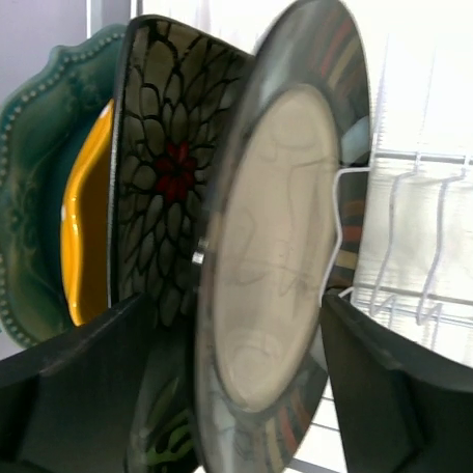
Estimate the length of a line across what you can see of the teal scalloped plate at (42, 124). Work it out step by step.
True size ~ 12.6 cm
Edge pixels: (11, 336), (63, 47)
Size in the image = sqrt((63 - 11)**2 + (336 - 47)**2) = 294 px
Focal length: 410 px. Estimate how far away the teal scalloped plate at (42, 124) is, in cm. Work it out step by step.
Depth = focal length * true size / size in the image = 410 * 12.6 / 294 = 17.6 cm
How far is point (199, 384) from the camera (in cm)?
13.6
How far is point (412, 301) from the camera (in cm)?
30.5
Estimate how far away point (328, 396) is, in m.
0.342
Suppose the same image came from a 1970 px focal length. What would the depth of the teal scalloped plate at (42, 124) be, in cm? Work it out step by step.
Depth = focal length * true size / size in the image = 1970 * 12.6 / 294 = 84.4 cm
